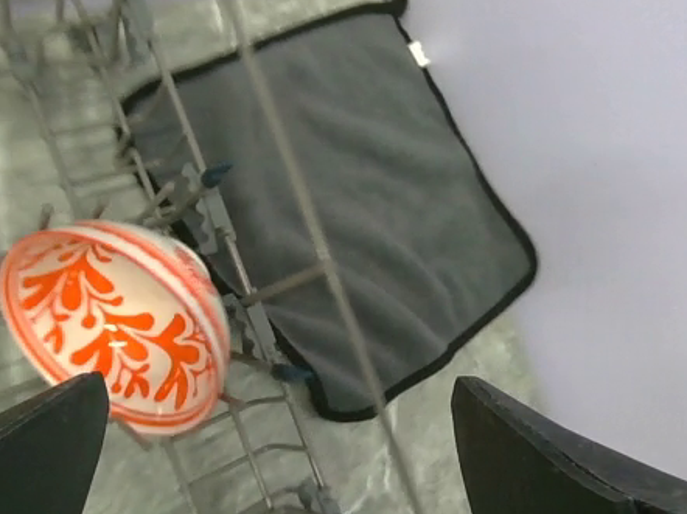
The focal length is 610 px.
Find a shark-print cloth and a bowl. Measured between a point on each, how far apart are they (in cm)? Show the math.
Shark-print cloth: at (432, 257), depth ≈ 50.0 cm
Bowl: at (111, 298), depth ≈ 32.0 cm
Gap across the image ≈ 21.2 cm
Depth gap = 50.0 − 32.0 = 18.0 cm
Distance = √(gap across the image² + depth gap²) = √(21.2² + 18.0²) = 27.8 cm
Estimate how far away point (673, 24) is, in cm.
39.0
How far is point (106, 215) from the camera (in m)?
0.387
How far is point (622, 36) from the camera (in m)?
0.416
